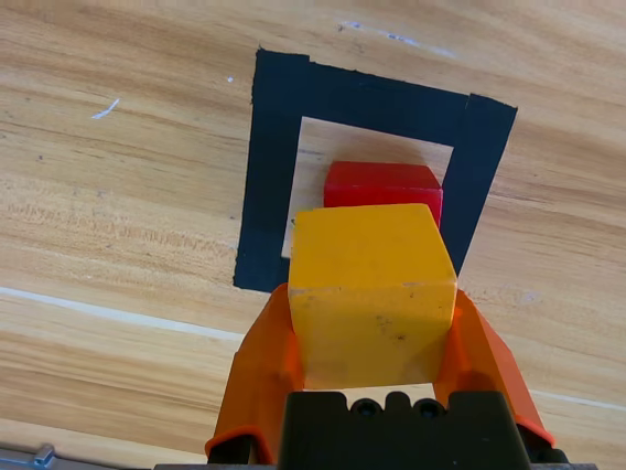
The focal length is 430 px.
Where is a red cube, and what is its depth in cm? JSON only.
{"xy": [354, 182], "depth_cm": 14.7}
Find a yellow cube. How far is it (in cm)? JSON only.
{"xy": [371, 269], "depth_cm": 11.4}
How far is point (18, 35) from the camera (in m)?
0.164
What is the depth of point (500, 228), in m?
0.189
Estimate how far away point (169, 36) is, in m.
0.162
